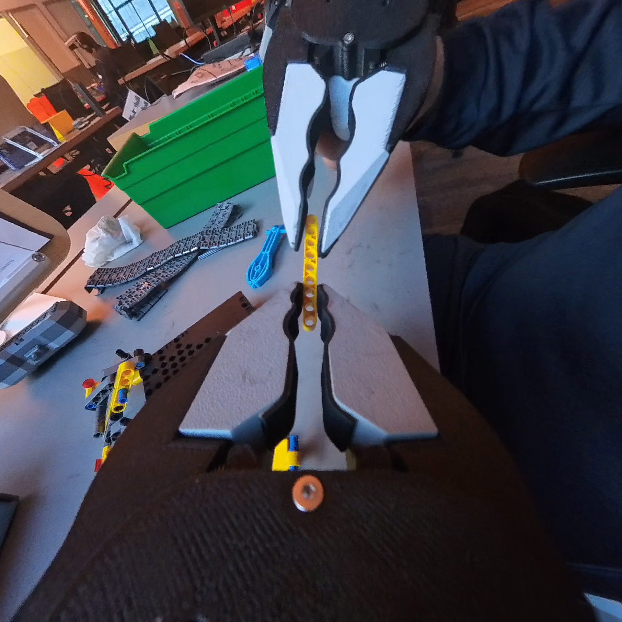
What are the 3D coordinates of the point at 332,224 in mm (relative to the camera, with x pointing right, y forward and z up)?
(12, 147, 48)

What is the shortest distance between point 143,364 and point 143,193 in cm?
28.7

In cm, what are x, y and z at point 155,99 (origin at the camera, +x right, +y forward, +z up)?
(-168.8, 282.3, 229.1)

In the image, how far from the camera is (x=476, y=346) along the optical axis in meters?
0.21

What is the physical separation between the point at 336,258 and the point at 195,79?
0.68m

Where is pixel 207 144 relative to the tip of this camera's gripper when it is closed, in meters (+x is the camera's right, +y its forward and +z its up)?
(-0.140, 0.202, 0.211)

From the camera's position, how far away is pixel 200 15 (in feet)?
3.04

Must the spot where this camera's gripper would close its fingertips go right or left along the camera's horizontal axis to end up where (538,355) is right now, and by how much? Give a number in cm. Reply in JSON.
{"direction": "right", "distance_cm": 13.5}

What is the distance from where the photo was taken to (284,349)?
9.0 cm

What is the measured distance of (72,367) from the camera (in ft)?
0.96

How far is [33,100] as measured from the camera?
10.722 feet

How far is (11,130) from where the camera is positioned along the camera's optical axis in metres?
1.41

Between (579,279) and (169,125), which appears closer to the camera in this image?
(579,279)

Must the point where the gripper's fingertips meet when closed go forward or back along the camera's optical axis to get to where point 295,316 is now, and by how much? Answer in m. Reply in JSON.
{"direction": "back", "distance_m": 0.041}

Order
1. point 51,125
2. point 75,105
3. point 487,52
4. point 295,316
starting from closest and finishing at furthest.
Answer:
point 295,316 → point 487,52 → point 51,125 → point 75,105

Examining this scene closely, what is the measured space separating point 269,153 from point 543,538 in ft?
1.47

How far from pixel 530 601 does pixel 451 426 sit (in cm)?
3.1

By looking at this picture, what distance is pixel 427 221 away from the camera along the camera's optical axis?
46.98 inches

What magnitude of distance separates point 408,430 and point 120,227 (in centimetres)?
54.4

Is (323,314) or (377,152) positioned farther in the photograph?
(377,152)

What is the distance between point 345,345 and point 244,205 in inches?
14.15

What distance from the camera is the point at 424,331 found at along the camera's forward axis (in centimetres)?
18.3

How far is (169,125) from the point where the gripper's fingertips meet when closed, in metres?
0.54

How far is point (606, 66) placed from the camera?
0.677ft

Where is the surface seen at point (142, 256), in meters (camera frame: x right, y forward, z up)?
(-0.260, 0.402, 0.085)

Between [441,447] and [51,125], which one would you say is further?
[51,125]

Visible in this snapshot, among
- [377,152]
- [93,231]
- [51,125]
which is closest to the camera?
[377,152]
